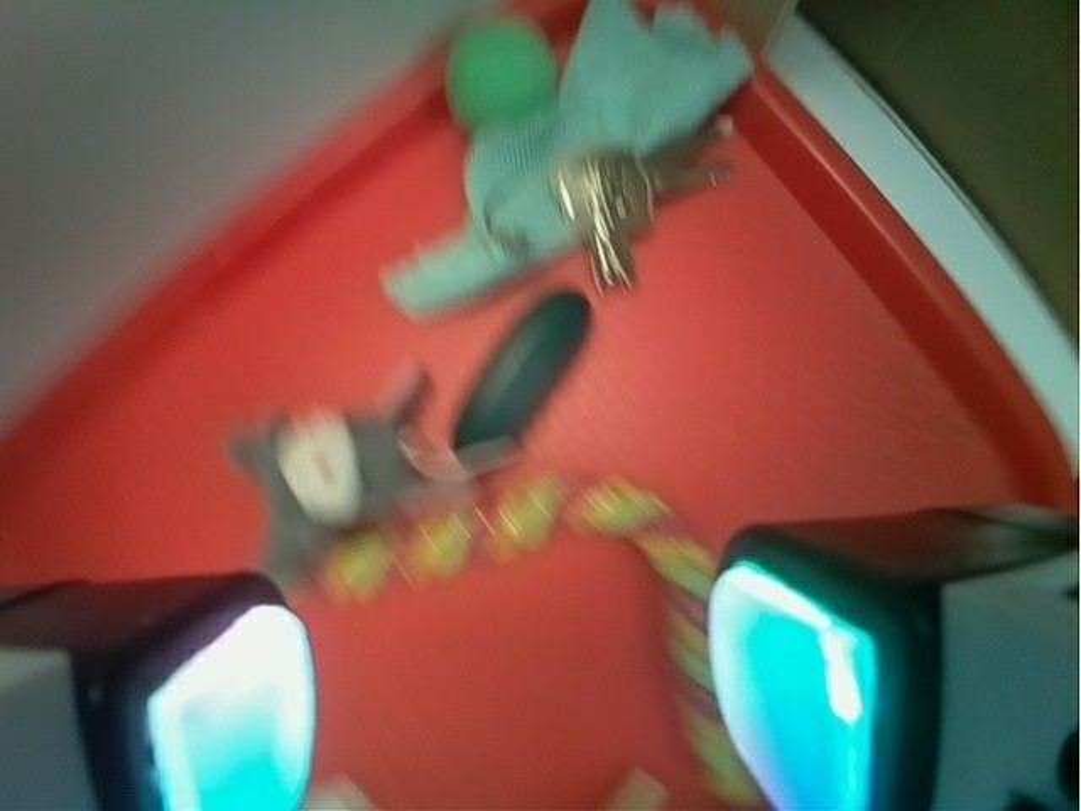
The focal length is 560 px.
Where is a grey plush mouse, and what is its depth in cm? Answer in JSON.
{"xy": [330, 473], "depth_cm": 19.9}
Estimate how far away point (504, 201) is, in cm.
21.0
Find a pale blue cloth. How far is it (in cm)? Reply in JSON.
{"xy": [583, 152], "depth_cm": 20.8}
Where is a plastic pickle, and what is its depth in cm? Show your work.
Location: (522, 367)
Edges: (473, 447), (577, 291)
Span in the image = √((577 − 473)² + (447 − 291)²) = 187 px
True span ≈ 7.0 cm
Depth = focal length × true span / span in the image = 560 × 7.0 / 187 = 21.0 cm
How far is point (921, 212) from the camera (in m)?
0.208
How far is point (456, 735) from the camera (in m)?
0.211
